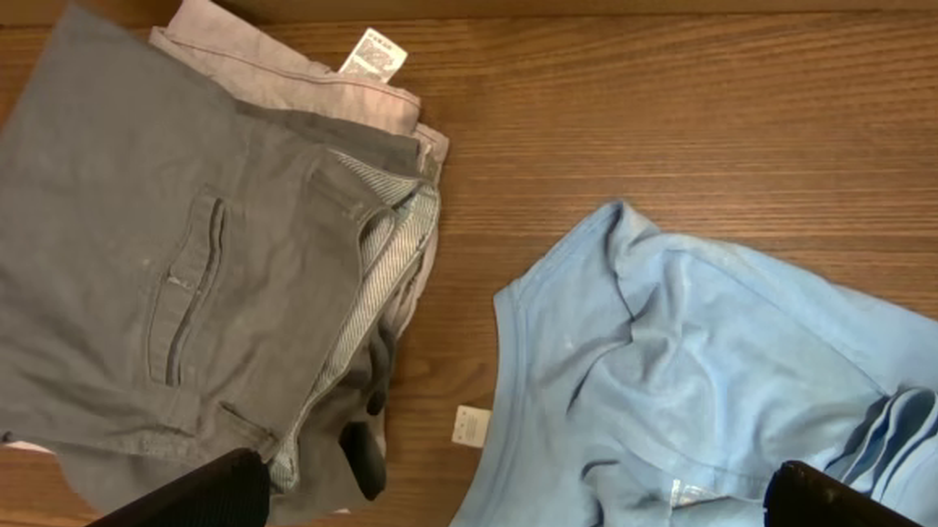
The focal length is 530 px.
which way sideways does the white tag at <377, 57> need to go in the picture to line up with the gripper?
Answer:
right
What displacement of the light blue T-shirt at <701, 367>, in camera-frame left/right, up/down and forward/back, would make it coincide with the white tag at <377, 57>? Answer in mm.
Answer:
left by 229; up by 227; forward by 41
